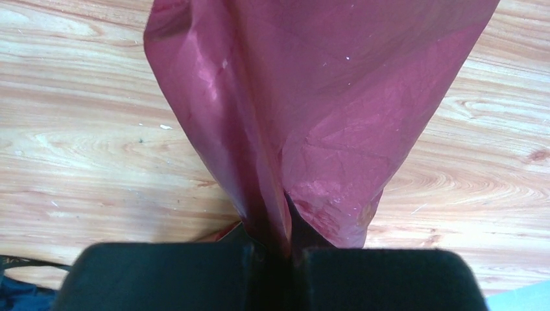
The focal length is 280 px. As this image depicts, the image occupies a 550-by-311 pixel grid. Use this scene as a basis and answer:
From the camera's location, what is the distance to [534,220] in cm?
30.4

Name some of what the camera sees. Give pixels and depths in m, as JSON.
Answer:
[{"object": "paper", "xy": [310, 96], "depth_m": 0.148}]

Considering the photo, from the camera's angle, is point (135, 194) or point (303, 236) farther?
point (135, 194)

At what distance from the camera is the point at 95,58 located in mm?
145

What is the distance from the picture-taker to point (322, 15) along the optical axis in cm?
12.4

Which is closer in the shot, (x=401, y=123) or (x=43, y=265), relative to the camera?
(x=401, y=123)

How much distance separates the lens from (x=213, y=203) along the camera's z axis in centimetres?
26.9

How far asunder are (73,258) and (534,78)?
0.536 meters

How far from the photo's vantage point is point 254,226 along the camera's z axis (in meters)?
0.088

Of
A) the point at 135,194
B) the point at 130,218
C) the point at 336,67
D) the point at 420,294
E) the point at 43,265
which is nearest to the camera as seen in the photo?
the point at 420,294

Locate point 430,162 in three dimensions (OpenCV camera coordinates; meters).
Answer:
(0.118, 0.004, 0.218)

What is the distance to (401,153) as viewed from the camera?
0.171 m

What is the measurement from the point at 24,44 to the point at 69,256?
1.189 feet

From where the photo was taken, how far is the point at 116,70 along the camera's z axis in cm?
15.0

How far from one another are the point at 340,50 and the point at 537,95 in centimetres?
12.9

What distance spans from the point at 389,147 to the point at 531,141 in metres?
0.121

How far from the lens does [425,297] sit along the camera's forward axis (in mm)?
30

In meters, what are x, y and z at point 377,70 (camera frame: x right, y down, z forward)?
(0.049, -0.044, 0.140)
